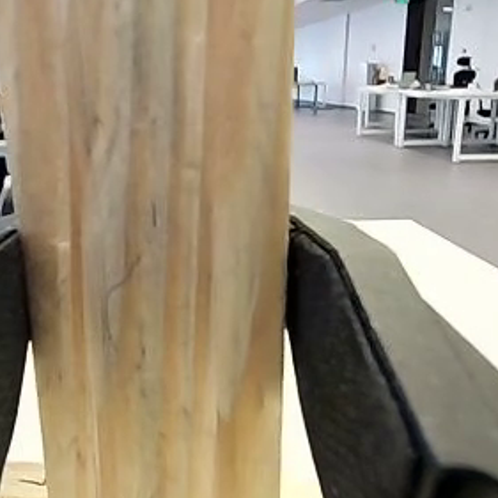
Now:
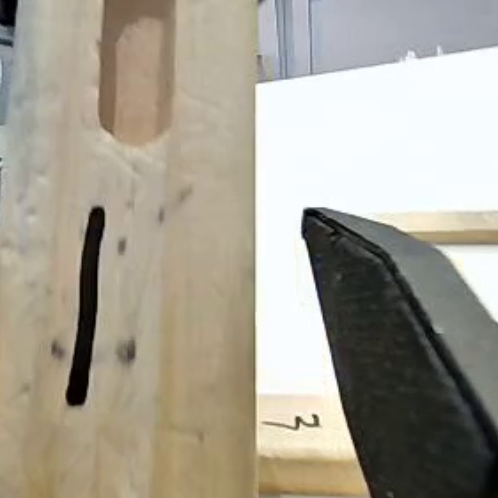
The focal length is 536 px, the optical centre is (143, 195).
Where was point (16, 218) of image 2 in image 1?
moved
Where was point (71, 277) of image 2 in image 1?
moved
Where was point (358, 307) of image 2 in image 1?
on the gripper
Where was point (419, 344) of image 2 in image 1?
on the gripper
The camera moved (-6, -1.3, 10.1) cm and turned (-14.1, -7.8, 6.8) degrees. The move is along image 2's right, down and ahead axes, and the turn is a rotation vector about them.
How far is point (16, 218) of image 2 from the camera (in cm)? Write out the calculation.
In image 1: it moved, so can't triangulate
Depth ≈ 8.0 cm
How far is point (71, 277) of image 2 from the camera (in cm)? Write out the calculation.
In image 1: it moved, so can't triangulate
Depth ≈ 7.6 cm
